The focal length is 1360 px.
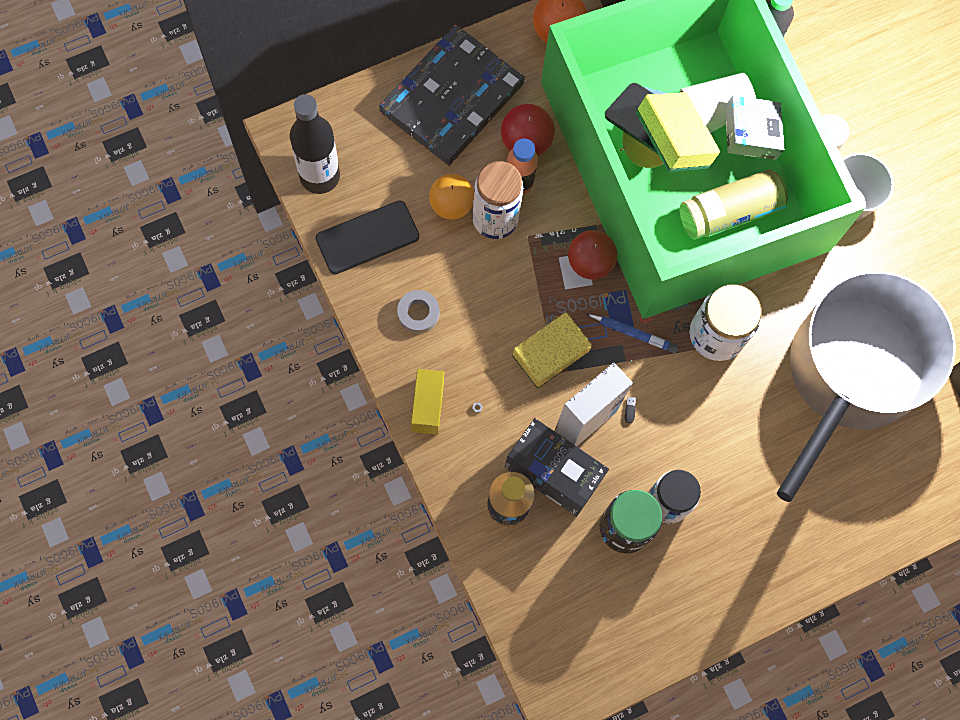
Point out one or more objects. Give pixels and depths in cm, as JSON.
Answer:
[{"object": "pot", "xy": [867, 358], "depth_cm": 194.8}, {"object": "block", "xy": [427, 401], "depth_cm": 186.0}]

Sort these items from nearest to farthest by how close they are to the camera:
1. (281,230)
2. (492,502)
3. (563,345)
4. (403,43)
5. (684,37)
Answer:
(492,502) → (563,345) → (684,37) → (403,43) → (281,230)

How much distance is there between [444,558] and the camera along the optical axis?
254.6cm

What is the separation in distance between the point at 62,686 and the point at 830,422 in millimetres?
1480

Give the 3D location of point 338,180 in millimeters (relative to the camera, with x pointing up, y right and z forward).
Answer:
(264, -208, 1996)

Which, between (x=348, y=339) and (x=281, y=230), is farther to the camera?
(x=281, y=230)

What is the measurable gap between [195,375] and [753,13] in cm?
128.0

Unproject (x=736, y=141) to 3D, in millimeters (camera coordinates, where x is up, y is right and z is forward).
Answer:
(303, 355, 1882)

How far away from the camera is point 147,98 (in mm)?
2778

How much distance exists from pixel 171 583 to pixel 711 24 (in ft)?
4.540

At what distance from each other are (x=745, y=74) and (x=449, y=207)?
466 millimetres

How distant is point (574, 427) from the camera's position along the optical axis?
1790 mm

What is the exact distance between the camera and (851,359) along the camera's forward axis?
194.7 cm

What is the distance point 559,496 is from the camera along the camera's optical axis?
1.831m

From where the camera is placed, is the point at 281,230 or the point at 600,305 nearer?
the point at 600,305

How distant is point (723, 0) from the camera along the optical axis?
198.8 cm

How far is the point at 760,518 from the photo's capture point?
6.184ft

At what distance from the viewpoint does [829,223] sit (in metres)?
1.837
